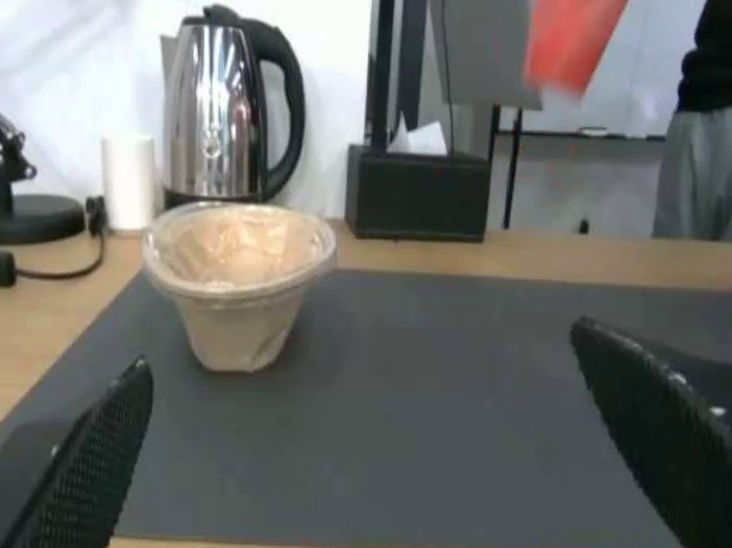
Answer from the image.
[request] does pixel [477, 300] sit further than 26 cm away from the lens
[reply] Yes.
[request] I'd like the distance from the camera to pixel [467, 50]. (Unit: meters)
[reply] From the lens, pixel [467, 50] is about 1.953 m away.
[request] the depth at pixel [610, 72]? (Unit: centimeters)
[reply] From the lens, pixel [610, 72] is about 269.1 cm away.
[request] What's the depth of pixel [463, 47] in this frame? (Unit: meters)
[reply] The camera is separated from pixel [463, 47] by 1.968 m.
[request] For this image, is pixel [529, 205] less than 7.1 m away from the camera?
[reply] Yes.
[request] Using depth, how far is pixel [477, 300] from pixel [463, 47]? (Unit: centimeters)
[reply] The straight-line distance between pixel [477, 300] and pixel [463, 47] is 158.4 cm.
